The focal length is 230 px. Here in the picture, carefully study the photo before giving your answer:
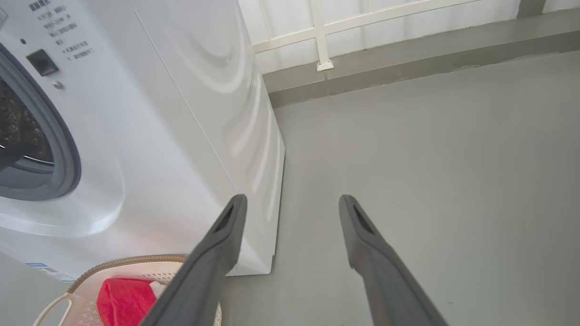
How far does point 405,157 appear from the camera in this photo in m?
0.68

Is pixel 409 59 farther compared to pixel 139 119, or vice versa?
pixel 409 59

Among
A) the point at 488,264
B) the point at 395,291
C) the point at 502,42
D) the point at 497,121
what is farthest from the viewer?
the point at 502,42

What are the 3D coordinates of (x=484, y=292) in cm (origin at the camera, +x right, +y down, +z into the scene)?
(33.7, 22.4, 37.6)

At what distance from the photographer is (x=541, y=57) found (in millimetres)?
891

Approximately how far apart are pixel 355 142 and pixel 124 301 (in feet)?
2.41

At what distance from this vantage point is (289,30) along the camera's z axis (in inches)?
43.89

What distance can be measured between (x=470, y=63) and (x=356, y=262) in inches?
47.31

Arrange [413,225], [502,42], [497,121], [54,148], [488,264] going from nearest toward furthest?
[54,148] < [488,264] < [413,225] < [497,121] < [502,42]

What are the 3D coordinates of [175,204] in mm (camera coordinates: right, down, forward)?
(-164, 60, 327)

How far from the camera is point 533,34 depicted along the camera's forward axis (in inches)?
35.64

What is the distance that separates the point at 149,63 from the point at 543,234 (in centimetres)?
69.5

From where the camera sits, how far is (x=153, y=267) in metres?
0.44

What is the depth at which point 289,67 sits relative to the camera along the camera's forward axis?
4.134ft

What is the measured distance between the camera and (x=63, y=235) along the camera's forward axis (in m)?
0.41

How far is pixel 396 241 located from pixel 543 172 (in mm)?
389

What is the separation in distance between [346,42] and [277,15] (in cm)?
35.4

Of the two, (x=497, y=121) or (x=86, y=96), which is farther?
(x=497, y=121)

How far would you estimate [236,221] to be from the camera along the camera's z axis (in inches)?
3.49

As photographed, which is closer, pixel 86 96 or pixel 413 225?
pixel 86 96

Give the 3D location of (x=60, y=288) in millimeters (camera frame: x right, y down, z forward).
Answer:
(-677, 365, 616)

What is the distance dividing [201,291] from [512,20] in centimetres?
157.6

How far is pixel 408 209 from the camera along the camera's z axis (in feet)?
1.78
